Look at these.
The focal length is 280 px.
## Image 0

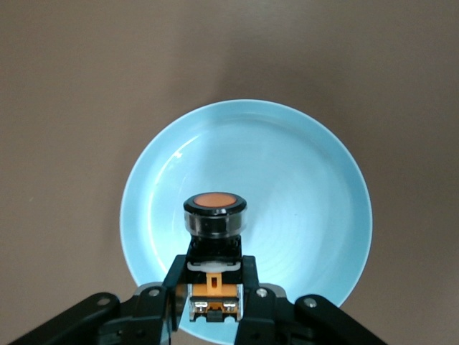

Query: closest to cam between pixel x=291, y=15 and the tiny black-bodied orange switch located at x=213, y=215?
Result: The tiny black-bodied orange switch located at x=213, y=215.
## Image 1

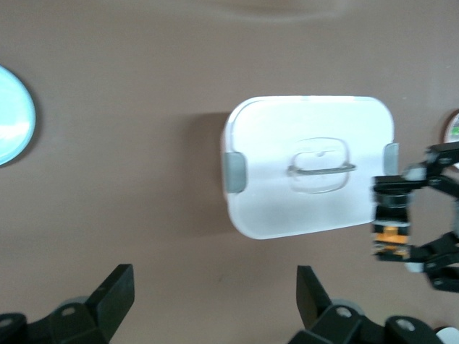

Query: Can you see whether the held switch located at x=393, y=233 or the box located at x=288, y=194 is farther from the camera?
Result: The box.
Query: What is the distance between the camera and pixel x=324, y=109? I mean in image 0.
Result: About 21.4 centimetres.
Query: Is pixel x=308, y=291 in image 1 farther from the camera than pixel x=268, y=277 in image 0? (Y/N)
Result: N.
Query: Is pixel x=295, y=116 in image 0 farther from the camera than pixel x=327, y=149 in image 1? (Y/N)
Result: N.
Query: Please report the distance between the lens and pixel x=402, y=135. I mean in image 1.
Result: About 71.7 centimetres.
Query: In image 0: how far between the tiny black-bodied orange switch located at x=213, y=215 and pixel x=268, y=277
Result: About 11.4 centimetres.
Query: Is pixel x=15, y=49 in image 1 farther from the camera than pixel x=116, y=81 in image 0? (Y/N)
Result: Y.
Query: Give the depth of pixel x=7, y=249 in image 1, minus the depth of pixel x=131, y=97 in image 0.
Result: 28.7 centimetres.
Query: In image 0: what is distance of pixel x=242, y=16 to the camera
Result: About 21.0 centimetres.
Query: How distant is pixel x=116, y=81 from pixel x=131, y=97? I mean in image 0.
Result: About 1.7 centimetres.
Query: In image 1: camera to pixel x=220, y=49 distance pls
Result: About 57.5 centimetres.
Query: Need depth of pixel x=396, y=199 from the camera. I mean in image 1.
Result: About 23.8 centimetres.
